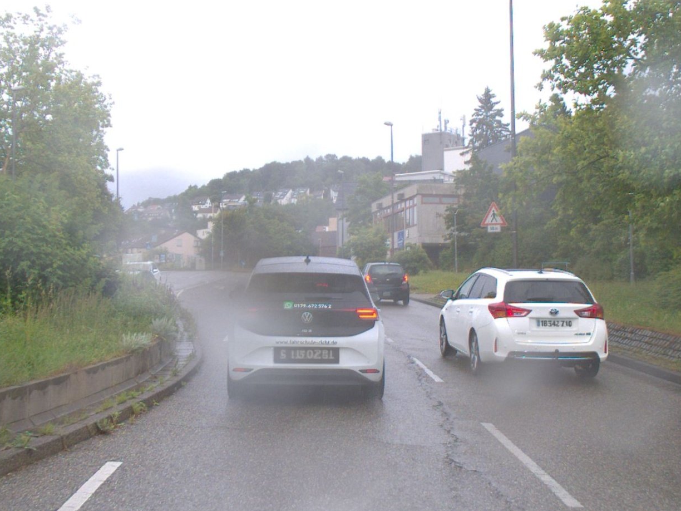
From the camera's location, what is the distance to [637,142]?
24.5 meters

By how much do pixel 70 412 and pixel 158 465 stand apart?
1555 millimetres

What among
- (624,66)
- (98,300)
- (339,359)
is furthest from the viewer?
(624,66)

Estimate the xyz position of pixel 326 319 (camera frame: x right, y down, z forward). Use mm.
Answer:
(-138, 625, 9207)

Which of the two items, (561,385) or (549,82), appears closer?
(561,385)

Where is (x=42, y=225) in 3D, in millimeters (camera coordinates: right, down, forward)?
(-4206, -398, 12677)

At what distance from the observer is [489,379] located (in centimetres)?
1185

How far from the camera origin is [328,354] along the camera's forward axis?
30.1 ft

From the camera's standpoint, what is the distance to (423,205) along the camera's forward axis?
7709 cm

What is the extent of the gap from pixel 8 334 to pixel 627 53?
54.2 feet

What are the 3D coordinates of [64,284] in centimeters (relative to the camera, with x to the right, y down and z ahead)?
(-379, 38, 1237)

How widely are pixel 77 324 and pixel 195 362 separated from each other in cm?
197

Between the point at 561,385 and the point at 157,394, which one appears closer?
the point at 157,394

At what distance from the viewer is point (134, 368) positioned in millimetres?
10294

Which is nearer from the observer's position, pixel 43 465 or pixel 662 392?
pixel 43 465

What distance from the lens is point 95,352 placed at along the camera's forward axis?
957 centimetres

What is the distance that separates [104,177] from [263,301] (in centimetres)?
5155

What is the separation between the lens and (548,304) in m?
11.4

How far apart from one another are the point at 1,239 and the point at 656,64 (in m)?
17.1

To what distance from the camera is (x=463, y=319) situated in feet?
44.7

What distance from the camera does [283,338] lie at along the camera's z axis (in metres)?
9.09

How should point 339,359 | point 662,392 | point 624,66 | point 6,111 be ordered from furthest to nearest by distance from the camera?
point 6,111
point 624,66
point 662,392
point 339,359

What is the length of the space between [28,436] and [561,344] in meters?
6.70
